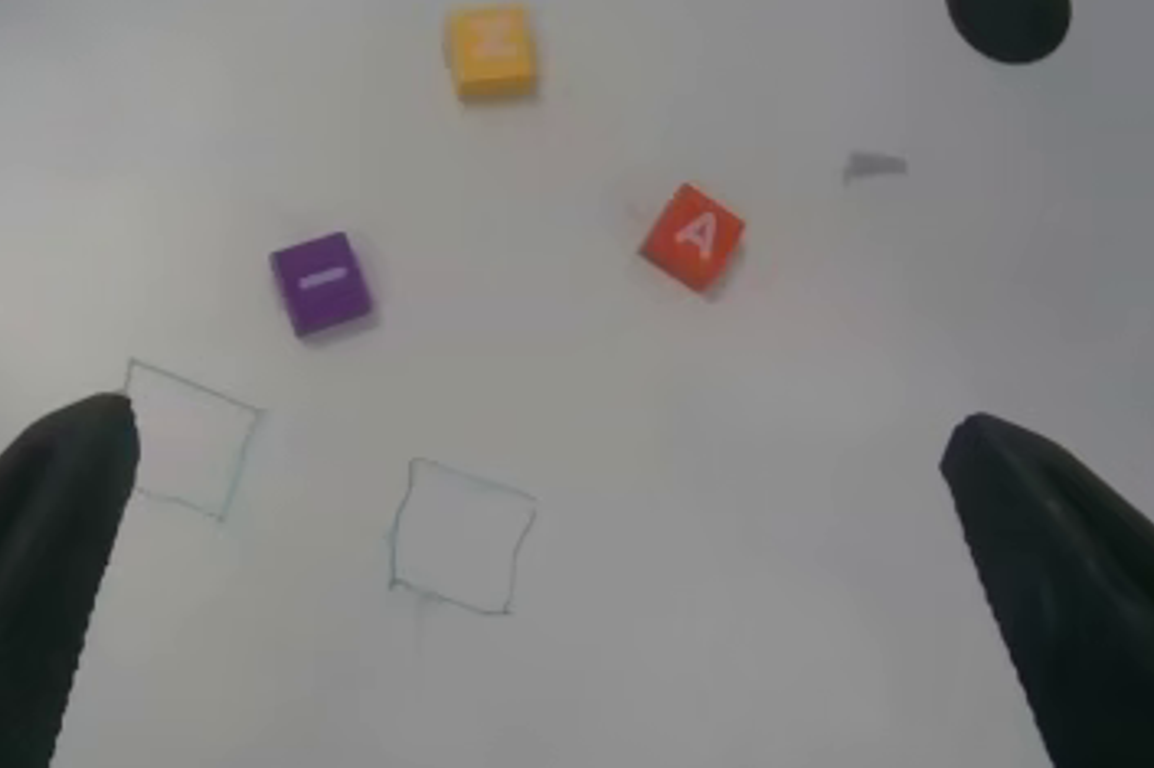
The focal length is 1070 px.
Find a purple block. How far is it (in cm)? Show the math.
Location: (322, 282)
Opposite edges: (309, 244), (336, 325)
Size in pixels = √((336 - 309)² + (325 - 244)²) = 85 px
Physical size ≈ 3.1 cm
Distance from the camera = focal length · physical size / size in pixels = 1070 · 3.1 / 85 = 39.0 cm
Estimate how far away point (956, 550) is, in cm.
42.8
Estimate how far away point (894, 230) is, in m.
0.441
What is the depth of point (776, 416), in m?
0.425
